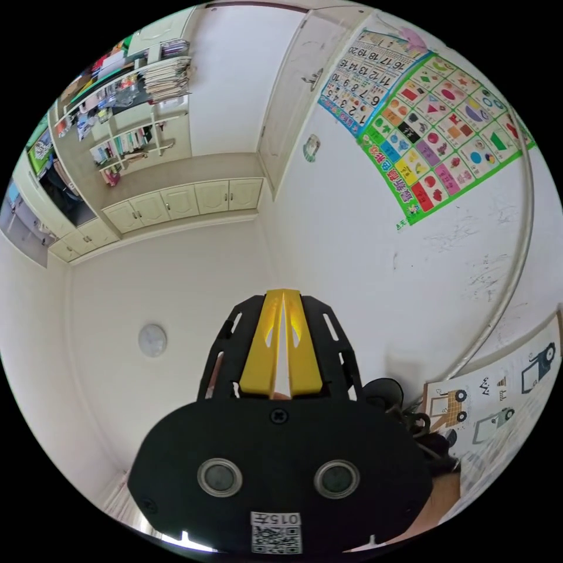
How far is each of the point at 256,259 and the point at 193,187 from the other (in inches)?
62.35

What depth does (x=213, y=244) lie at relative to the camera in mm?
2692

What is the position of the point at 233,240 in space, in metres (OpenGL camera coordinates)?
(-0.894, 0.806, -2.794)

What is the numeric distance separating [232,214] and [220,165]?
929mm

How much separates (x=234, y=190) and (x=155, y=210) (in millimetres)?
1461

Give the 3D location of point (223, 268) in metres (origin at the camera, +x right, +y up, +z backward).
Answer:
(-0.968, 0.286, -2.566)

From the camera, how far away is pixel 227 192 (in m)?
2.386

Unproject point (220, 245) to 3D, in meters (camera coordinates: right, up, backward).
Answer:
(-1.095, 0.709, -2.715)

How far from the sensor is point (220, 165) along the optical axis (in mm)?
2210

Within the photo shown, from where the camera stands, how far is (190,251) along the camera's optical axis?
8.310 ft

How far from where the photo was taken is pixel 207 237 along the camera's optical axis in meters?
2.705

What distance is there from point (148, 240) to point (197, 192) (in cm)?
135.1

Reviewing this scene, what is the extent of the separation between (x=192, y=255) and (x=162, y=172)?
161.8 centimetres

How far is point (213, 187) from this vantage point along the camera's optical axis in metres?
2.213

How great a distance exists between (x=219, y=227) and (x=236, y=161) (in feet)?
4.041

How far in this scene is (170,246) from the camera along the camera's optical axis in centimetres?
246.4

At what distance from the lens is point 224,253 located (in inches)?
105.08

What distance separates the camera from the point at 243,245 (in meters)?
2.793
